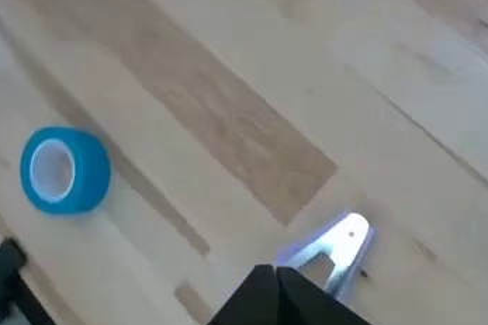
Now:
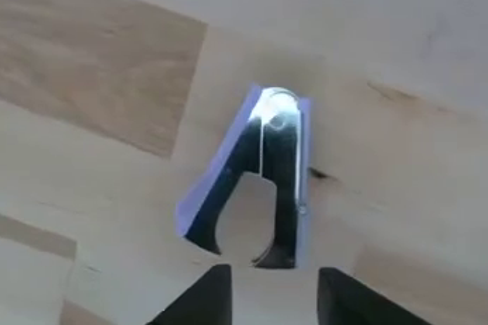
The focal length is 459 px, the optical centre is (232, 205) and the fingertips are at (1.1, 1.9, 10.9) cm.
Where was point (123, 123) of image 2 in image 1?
[271, 197]
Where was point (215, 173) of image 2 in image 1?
[305, 245]
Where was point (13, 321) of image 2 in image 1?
[151, 278]
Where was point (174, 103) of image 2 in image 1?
[302, 200]
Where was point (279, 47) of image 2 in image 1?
[370, 195]
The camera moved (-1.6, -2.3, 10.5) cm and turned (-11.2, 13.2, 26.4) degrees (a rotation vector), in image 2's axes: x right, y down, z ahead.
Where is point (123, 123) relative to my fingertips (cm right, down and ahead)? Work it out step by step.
Match in image 1: (271, 197)
Lens distortion: small, but there's too little parallax to triangulate reliably
Depth by eye: about 15.6 cm
Right of the camera = (x - centre x) * depth / focal length = (123 - 232) * 15.6 / 459 = -3.7 cm
Down from the camera = (y - centre y) * depth / focal length = (123 - 205) * 15.6 / 459 = -2.8 cm
Offset = (right, down, depth) - fingertips = (-3.7, -2.8, 15.6) - (1.1, 1.9, 10.9) = (-4.8, -4.7, 4.7) cm
Between the fingers? no
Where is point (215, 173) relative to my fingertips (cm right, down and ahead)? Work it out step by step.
Match in image 1: (305, 245)
Lens distortion: small, but there's too little parallax to triangulate reliably
Depth by eye: about 14.9 cm
Right of the camera = (x - centre x) * depth / focal length = (215 - 232) * 14.9 / 459 = -0.6 cm
Down from the camera = (y - centre y) * depth / focal length = (173 - 205) * 14.9 / 459 = -1.0 cm
Offset = (right, down, depth) - fingertips = (-0.6, -1.0, 14.9) - (1.1, 1.9, 10.9) = (-1.7, -2.9, 4.0) cm
Between the fingers? no
